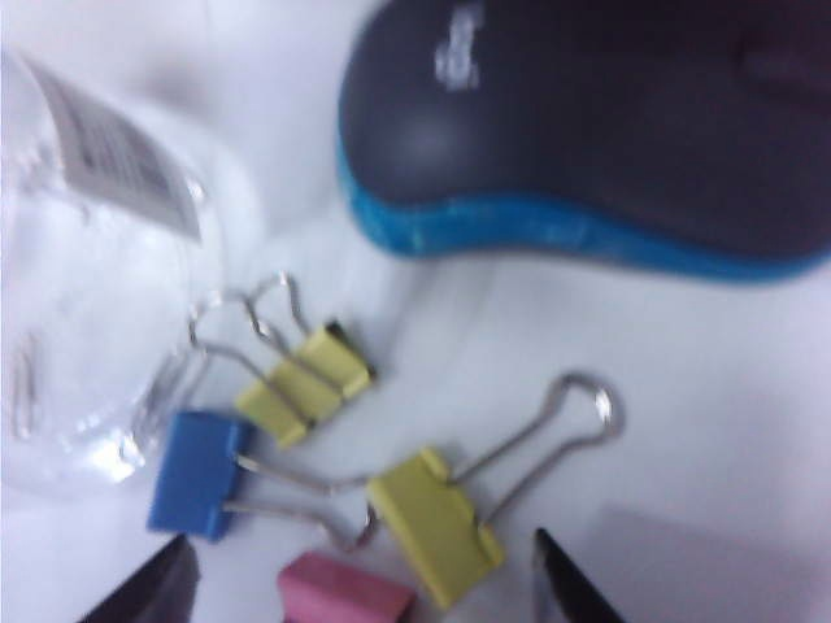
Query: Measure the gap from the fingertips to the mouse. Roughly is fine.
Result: 8 centimetres
